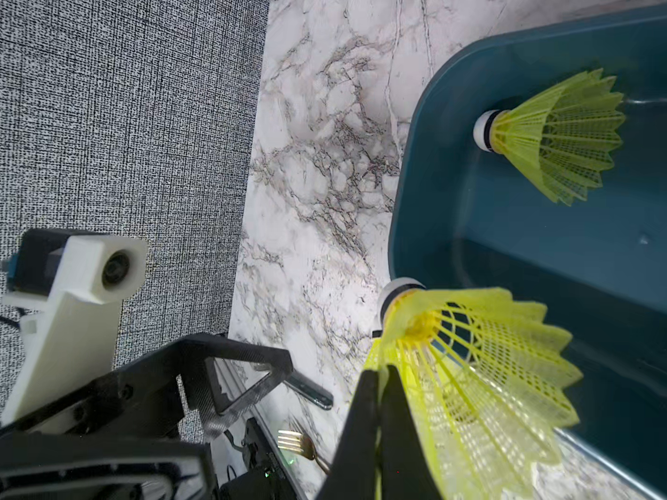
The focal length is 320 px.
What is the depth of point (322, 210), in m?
0.400
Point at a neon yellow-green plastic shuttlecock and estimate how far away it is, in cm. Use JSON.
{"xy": [556, 136], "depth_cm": 19.1}
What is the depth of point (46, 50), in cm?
44.5
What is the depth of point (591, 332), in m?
0.181
